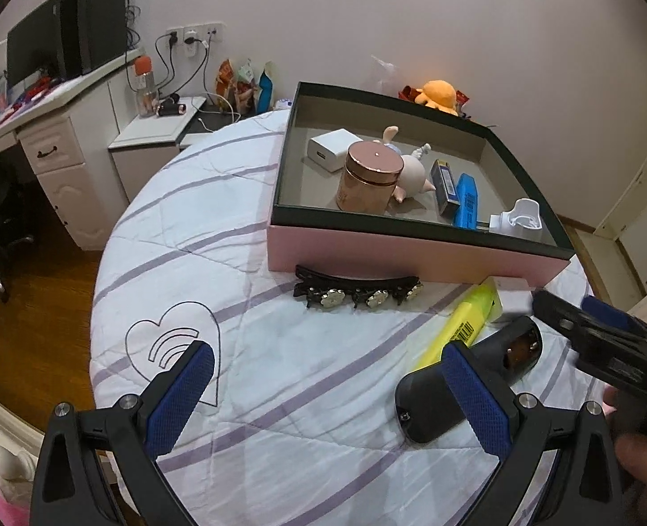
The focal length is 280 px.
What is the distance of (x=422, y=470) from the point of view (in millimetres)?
121

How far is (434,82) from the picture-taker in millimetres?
860

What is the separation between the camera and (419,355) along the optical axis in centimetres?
16.8

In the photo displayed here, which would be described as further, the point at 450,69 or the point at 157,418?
the point at 450,69

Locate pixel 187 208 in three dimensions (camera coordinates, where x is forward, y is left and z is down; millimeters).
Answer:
(208, 115, -46)

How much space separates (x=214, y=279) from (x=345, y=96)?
0.270m

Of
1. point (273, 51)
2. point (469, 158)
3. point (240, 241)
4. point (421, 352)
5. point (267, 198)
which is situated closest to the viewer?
point (421, 352)

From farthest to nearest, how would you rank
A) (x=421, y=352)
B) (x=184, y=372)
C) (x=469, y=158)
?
(x=469, y=158) > (x=421, y=352) > (x=184, y=372)

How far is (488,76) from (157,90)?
4.940ft

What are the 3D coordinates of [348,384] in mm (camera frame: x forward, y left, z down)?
(151, -15, 71)

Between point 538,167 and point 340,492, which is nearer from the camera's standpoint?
point 340,492

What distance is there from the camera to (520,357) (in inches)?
6.25

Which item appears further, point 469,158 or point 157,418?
point 469,158

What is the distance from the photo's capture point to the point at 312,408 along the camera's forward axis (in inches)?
5.45

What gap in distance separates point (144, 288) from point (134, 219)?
0.077m

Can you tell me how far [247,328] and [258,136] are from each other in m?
0.231

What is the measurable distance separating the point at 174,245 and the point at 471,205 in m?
0.276

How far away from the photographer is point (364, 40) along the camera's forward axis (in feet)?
2.702

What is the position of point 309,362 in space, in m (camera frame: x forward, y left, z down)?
(0.155, 0.008, 0.059)

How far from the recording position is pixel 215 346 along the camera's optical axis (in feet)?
0.489

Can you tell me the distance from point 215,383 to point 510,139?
171.4cm

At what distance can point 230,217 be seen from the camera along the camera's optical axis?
0.691ft

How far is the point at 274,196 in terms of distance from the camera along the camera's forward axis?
0.152 m
